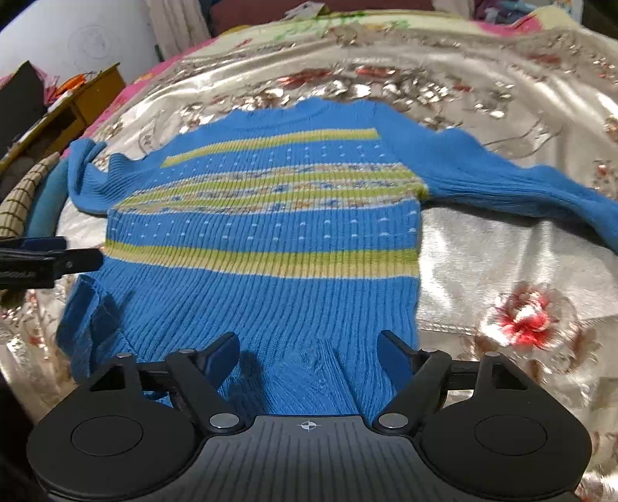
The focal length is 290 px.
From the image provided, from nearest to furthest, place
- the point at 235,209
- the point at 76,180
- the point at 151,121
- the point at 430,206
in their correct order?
the point at 430,206, the point at 235,209, the point at 76,180, the point at 151,121

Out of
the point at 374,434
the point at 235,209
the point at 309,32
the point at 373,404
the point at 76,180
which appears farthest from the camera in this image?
the point at 309,32

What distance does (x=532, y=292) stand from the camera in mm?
156

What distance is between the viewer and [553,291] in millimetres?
148

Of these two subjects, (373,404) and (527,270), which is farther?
(527,270)

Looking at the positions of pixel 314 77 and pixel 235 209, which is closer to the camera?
pixel 235 209

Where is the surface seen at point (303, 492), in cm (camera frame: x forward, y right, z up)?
(3.8, -0.1, -3.8)

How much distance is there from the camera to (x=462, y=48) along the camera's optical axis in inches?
17.53

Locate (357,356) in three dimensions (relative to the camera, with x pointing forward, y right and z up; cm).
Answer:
(15.9, 2.7, -5.1)

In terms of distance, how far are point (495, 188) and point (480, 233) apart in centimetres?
3.9

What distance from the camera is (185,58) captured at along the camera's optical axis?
2.704ft

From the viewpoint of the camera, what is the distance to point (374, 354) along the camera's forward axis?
158 millimetres

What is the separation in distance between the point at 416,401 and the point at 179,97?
0.65 meters

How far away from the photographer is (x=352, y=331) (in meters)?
0.17

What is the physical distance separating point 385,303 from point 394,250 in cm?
4.1

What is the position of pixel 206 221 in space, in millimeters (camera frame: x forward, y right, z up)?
(248, -94, 42)

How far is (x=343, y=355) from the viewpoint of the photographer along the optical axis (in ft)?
0.53

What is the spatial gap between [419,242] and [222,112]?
38.0 centimetres

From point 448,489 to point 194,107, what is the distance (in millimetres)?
566

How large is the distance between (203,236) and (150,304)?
0.07 m

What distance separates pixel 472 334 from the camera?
161 millimetres

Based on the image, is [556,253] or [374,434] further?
[556,253]

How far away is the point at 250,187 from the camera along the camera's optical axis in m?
0.27
